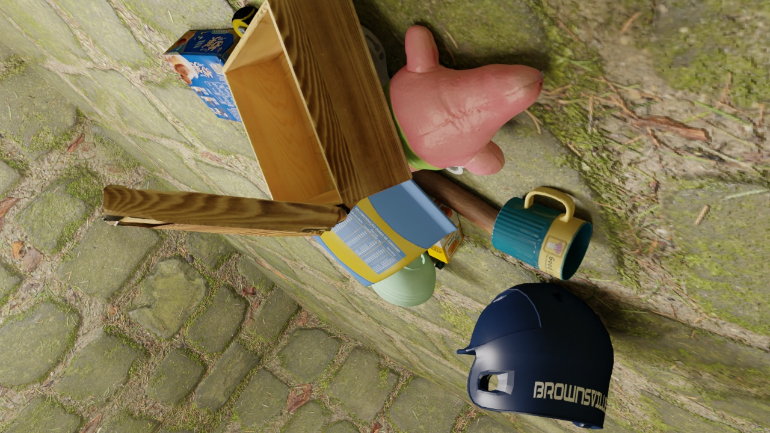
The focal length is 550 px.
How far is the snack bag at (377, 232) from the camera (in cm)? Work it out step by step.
Edges: (341, 264), (432, 200)
Real size ≈ 18.0 cm
Apparent size = √((432 − 341)² + (264 − 200)²) = 111 px
Distance = focal length × real size / apparent size = 550 × 18.0 / 111 = 89.2 cm
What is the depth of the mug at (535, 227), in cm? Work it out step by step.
Edges: (499, 210), (586, 253)
Real size ≈ 12.7 cm
Apparent size = √((586 − 499)² + (253 − 210)²) = 97 px
Distance = focal length × real size / apparent size = 550 × 12.7 / 97 = 72.0 cm
